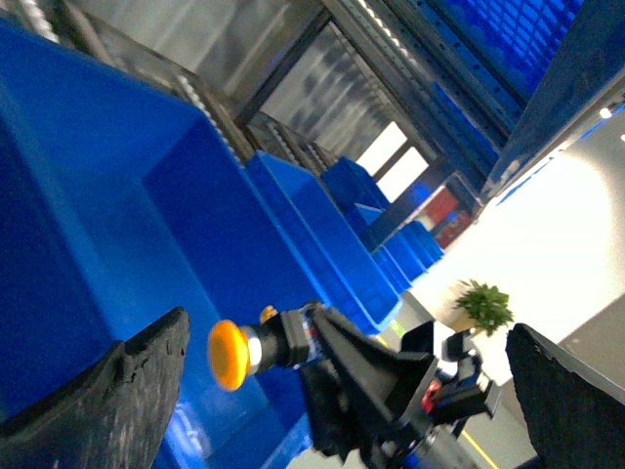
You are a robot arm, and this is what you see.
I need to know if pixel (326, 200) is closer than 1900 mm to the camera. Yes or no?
Yes.
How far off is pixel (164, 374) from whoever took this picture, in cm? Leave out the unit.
8.3
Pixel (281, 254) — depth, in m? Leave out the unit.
0.581
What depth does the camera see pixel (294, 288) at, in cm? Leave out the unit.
57.4
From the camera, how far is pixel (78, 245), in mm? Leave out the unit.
270
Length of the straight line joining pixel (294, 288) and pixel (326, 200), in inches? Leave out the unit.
19.5
